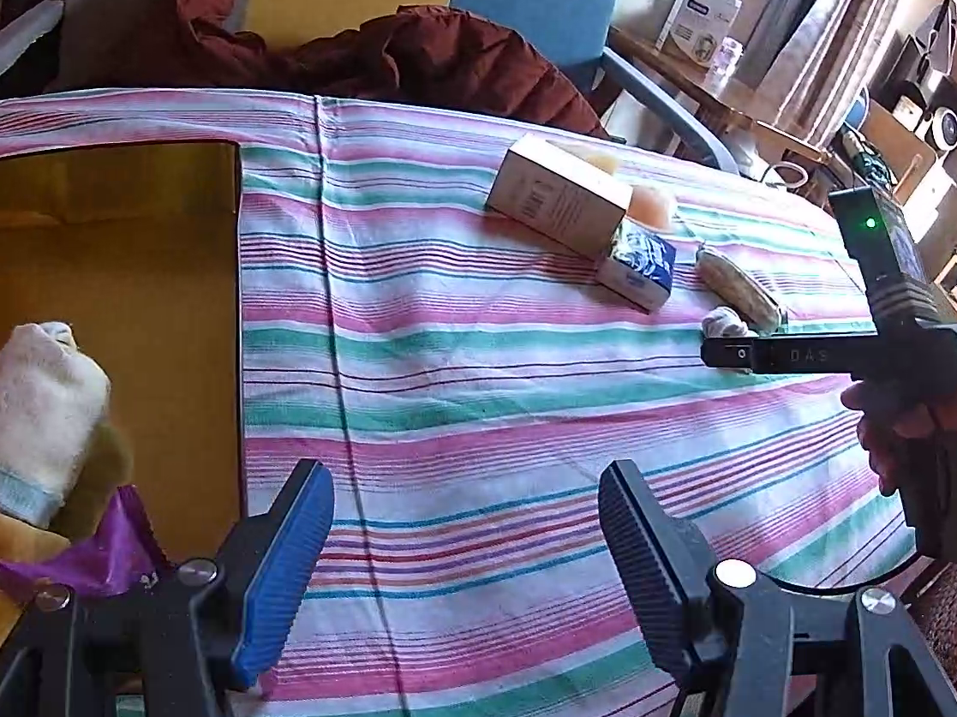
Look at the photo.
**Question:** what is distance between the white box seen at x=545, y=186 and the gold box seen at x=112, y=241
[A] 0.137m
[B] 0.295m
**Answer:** B

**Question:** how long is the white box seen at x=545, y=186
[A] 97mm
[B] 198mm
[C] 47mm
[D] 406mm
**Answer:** A

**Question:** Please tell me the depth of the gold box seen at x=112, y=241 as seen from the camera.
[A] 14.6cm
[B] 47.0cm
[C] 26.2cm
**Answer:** C

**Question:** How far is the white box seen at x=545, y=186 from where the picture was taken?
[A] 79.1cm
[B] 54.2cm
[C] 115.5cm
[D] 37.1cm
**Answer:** D

